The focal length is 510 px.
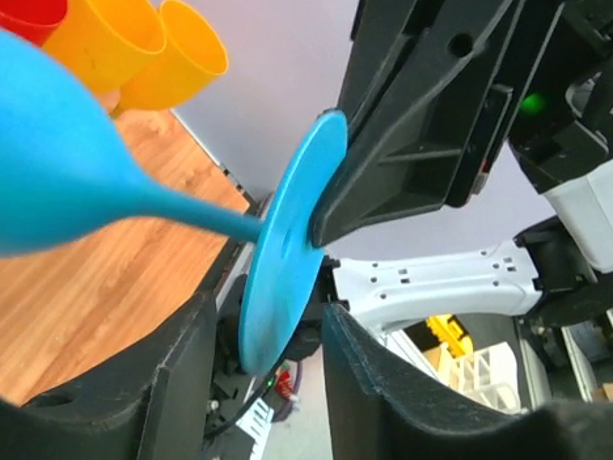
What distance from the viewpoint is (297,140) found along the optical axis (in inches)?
30.02

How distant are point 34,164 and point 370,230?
2.298 ft

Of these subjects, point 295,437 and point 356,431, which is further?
point 295,437

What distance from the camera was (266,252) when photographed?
11.9 cm

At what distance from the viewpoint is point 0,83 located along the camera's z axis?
130mm

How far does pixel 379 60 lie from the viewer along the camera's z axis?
6.91 inches

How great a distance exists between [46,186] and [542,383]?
14.577 ft

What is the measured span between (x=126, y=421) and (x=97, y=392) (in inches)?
0.72

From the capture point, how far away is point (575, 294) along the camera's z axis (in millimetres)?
482

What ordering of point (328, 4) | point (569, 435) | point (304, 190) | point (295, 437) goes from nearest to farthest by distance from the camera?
point (569, 435) → point (304, 190) → point (295, 437) → point (328, 4)

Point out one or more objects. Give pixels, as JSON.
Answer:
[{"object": "stem", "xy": [190, 205]}]

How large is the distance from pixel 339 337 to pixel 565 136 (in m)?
0.235

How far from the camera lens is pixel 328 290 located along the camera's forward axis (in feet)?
1.580

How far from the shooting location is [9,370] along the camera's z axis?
1.177 feet

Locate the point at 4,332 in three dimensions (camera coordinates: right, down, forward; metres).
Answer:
(-0.229, 0.077, 0.368)

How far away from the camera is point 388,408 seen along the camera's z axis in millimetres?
72

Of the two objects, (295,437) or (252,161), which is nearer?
(295,437)

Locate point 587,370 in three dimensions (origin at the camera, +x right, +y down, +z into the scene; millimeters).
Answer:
(2142, 1073, 4001)
